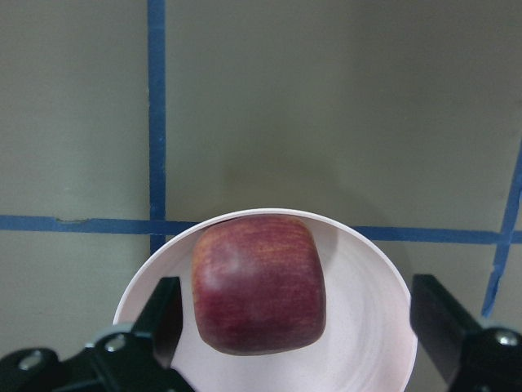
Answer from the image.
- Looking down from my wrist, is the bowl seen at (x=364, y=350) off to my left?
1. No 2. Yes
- 1
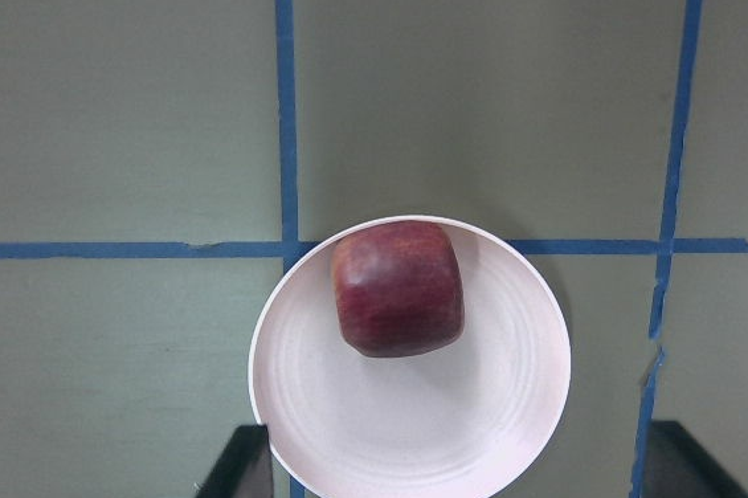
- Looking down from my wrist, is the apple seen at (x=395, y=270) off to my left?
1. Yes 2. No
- 1
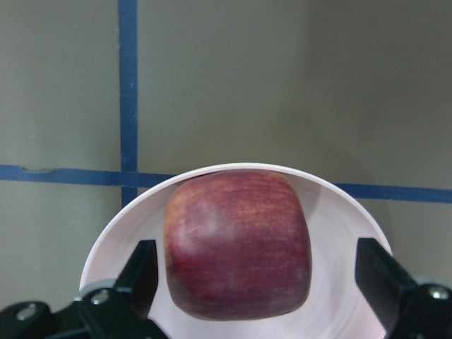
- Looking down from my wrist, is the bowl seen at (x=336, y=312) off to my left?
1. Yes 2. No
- 2
